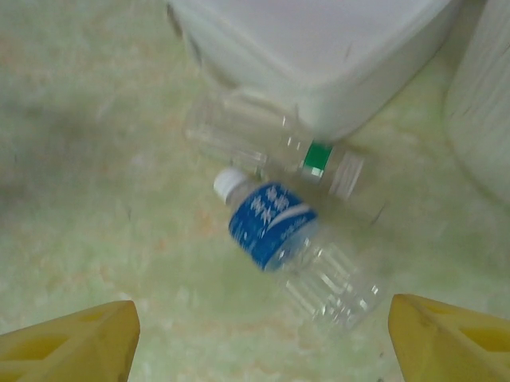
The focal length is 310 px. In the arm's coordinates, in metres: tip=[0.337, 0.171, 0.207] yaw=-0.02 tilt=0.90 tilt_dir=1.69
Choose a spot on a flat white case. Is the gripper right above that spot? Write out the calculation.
Flat white case: at (319, 48)
Going straight down, the gripper lands at: (302, 330)
Gap right in the image ≈ 0.036 m
Gap up in the image ≈ 0.201 m
Image right, in the arm's axes = (cos(yaw), sin(yaw)) = (cos(-0.02), sin(-0.02)) = (1.000, -0.020)
Image up, in the arm's axes = (-sin(yaw), cos(yaw)) = (0.020, 1.000)
Move = gap right · image right + gap up · image up = 0.036 · (1.000, -0.020) + 0.201 · (0.020, 1.000) = (0.040, 0.200) m
Target = tip + move = (0.337, 0.171) + (0.040, 0.200) = (0.377, 0.371) m
Length of the move = √(0.040² + 0.200²) = 0.204 m
Lined up (within 0.02 m)? 0.204 ≥ 0.02, so no
